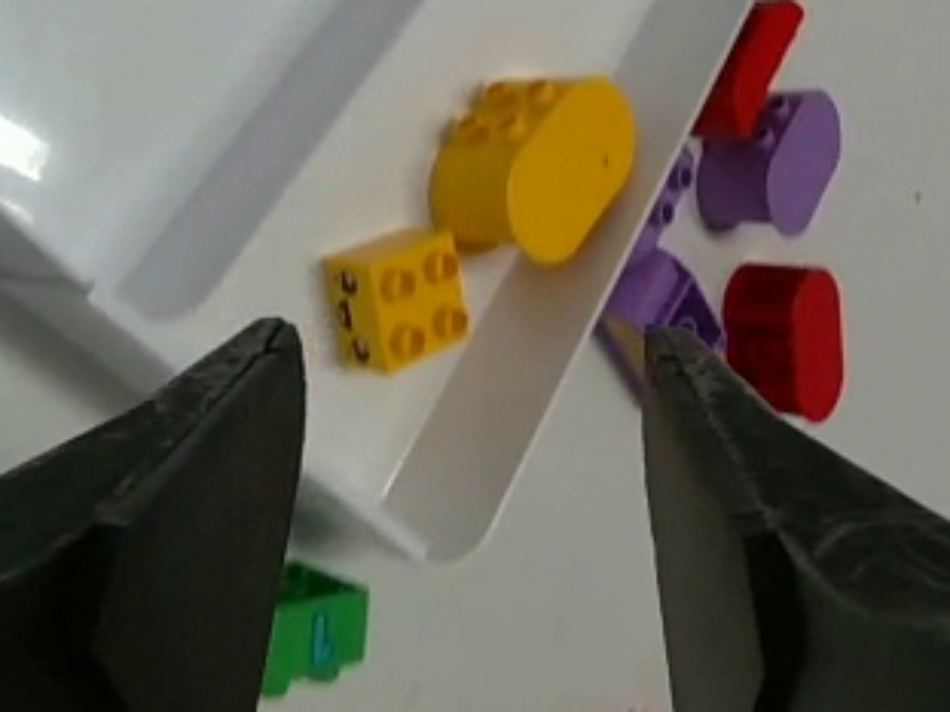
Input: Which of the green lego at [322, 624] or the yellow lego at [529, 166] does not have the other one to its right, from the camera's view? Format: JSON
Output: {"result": "the yellow lego"}
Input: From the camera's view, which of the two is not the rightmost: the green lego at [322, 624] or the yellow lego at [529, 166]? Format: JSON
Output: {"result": "the green lego"}
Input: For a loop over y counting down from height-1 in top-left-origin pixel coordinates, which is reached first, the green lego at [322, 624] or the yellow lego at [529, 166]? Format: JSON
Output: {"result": "the green lego"}
